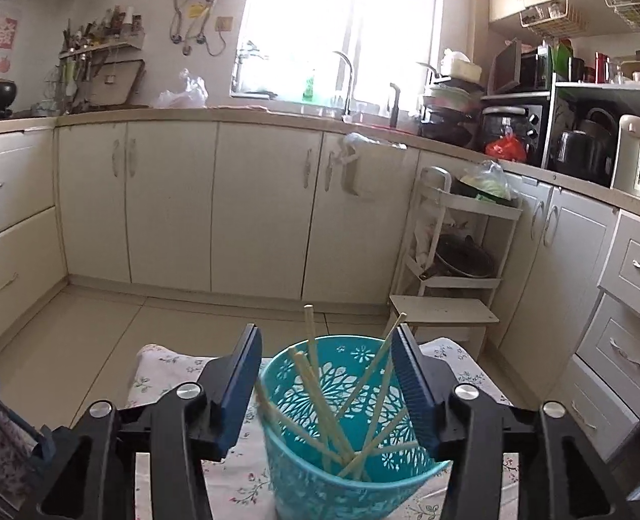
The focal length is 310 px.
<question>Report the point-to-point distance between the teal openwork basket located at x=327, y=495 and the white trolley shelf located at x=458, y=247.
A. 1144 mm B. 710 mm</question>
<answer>A.</answer>
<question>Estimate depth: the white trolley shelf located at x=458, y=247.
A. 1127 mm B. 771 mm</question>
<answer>A.</answer>
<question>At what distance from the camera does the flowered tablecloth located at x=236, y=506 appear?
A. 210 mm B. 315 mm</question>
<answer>A.</answer>
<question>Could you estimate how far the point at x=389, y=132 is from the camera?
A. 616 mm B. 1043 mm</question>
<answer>B.</answer>
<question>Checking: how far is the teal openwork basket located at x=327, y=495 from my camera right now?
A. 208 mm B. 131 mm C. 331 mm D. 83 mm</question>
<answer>B.</answer>
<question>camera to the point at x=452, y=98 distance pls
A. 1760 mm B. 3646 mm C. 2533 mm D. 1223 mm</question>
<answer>D.</answer>
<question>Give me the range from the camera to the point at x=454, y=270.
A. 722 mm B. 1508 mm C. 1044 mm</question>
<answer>C.</answer>
